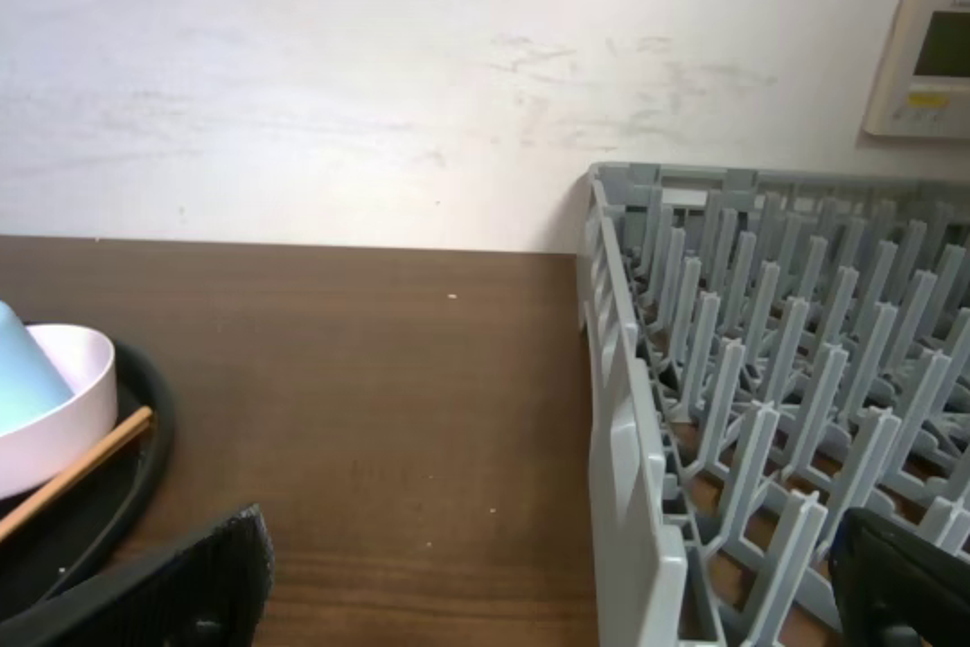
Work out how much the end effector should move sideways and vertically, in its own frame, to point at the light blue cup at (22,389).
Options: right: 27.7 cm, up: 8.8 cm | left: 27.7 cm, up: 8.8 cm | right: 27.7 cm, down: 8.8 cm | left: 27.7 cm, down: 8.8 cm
left: 27.7 cm, down: 8.8 cm
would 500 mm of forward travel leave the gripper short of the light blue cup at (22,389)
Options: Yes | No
No
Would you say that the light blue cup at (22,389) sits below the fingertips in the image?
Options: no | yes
no
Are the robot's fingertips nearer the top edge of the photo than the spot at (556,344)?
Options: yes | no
no
